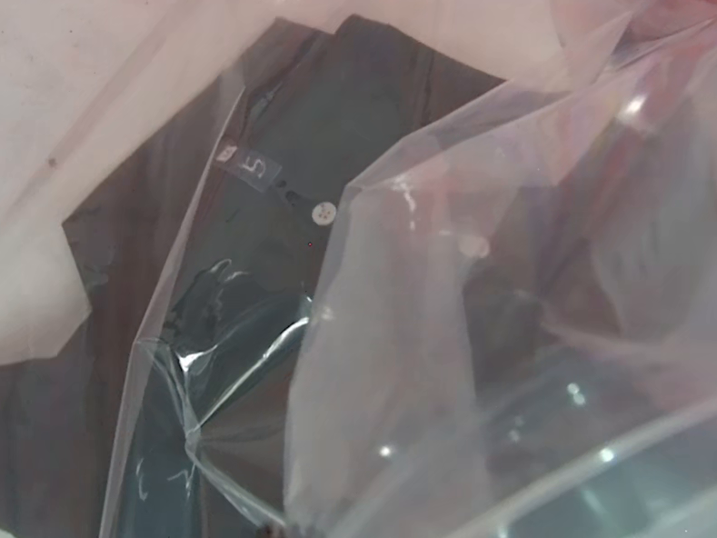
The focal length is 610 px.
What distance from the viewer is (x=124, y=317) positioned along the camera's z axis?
27.4 cm

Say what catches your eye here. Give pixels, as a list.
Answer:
- shirt [168, 286]

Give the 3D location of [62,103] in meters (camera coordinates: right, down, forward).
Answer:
(-0.152, -0.080, 0.290)

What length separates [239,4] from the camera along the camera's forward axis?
0.338 m

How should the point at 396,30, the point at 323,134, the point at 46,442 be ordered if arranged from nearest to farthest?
1. the point at 46,442
2. the point at 323,134
3. the point at 396,30

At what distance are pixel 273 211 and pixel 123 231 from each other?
0.074 m

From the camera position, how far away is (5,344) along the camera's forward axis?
10.15 inches

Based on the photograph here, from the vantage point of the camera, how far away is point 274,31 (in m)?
0.341

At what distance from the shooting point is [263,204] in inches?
11.67

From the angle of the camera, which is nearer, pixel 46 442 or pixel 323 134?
pixel 46 442

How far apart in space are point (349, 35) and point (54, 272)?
20.5 cm

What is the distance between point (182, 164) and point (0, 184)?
0.087 metres

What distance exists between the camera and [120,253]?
0.923 feet

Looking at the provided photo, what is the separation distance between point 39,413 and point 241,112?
0.170m

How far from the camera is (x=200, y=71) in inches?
12.58

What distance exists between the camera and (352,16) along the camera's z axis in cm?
35.8

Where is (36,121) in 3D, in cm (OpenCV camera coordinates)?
(-16.2, -6.9, 28.3)
